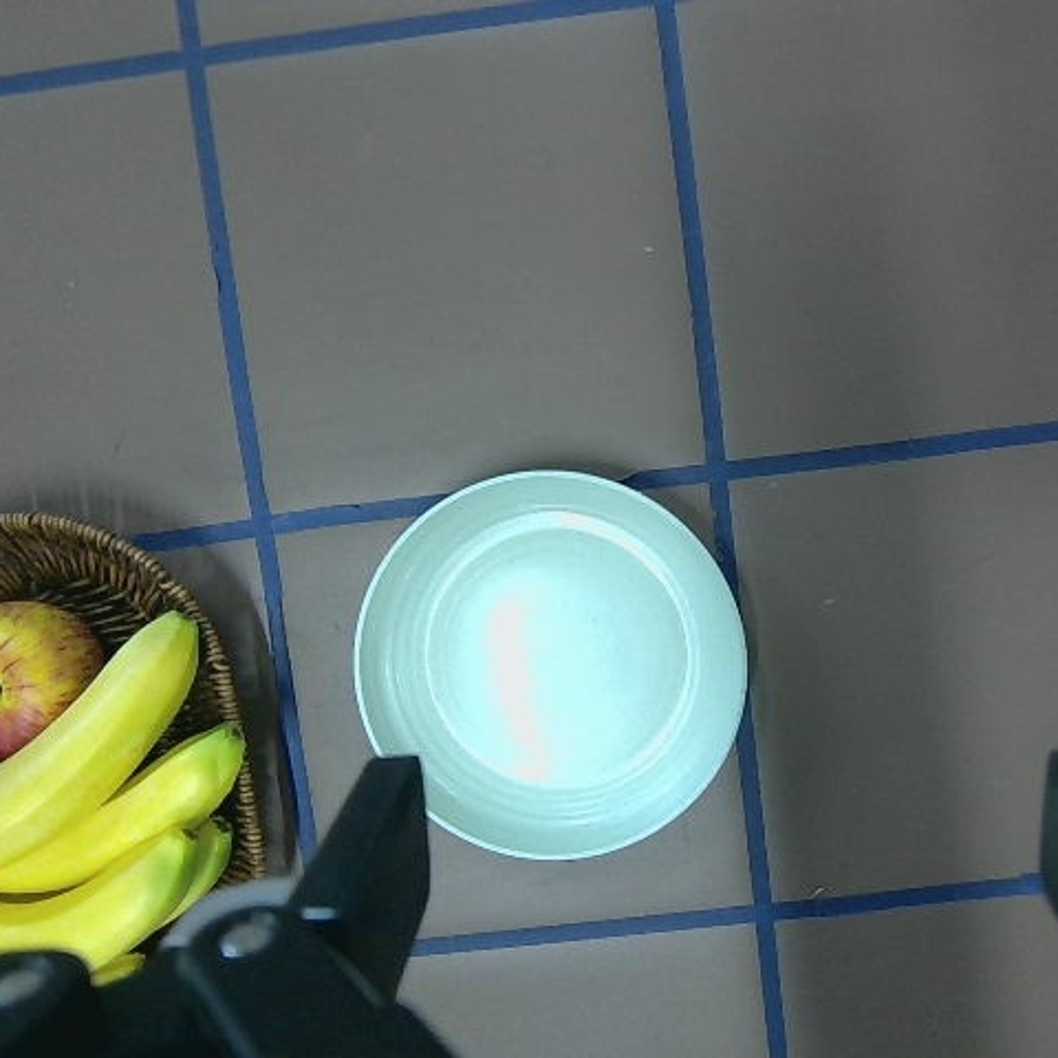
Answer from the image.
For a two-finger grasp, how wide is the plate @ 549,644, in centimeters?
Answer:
About 19.4 cm.
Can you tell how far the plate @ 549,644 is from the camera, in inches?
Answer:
It's about 20.8 in away.
